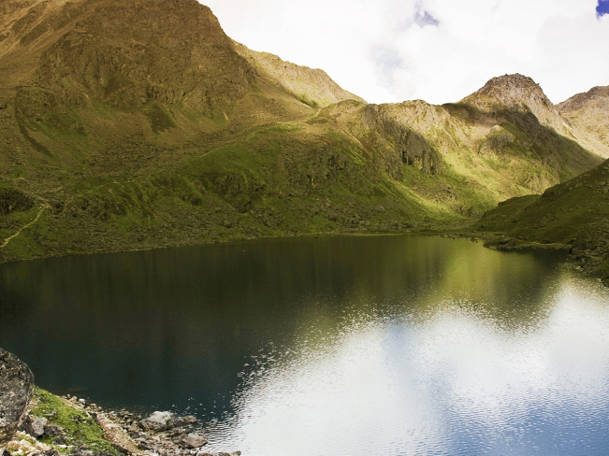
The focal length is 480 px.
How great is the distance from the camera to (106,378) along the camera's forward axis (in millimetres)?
59771

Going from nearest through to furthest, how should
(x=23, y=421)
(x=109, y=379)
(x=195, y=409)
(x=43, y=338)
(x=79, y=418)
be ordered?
(x=23, y=421) < (x=79, y=418) < (x=195, y=409) < (x=109, y=379) < (x=43, y=338)

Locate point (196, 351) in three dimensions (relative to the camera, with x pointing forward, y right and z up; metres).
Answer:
(69.50, -15.50, -18.13)

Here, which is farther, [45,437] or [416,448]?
[416,448]

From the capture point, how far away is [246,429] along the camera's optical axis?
152 ft

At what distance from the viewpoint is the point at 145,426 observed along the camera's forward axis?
46.1 m

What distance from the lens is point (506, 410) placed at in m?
48.6

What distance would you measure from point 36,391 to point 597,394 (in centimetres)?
5709

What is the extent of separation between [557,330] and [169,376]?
60571mm

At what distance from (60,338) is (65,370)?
53.5 feet

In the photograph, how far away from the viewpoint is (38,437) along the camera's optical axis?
94.4 feet

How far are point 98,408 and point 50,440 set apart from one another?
2208 cm

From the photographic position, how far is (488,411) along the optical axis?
48.5m

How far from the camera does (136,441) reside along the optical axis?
4124 cm

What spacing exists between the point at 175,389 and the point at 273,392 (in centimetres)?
1172

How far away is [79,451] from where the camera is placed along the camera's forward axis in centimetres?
2830

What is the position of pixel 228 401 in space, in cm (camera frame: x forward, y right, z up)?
(5228, -822, -1910)

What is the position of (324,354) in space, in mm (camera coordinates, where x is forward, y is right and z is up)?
(66614, 2842, -17960)

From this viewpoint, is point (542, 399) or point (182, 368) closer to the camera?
point (542, 399)

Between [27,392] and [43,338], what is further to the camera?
[43,338]

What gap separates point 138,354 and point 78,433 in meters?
34.7

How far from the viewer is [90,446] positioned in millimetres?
33836

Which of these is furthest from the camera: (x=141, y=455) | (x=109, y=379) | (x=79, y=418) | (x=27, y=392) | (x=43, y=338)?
(x=43, y=338)
